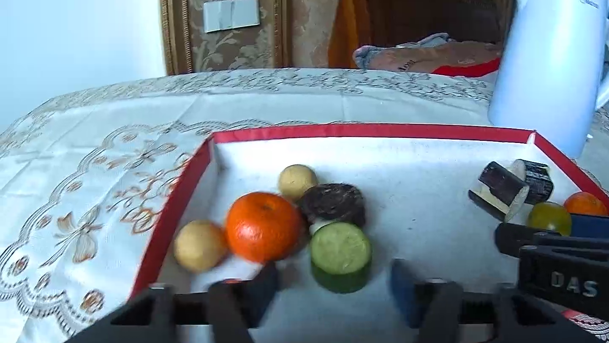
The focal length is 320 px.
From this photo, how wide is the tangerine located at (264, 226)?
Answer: 1.7 inches.
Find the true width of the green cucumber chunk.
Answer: 1.2 inches.
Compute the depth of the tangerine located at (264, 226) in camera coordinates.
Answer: 6.3 inches.
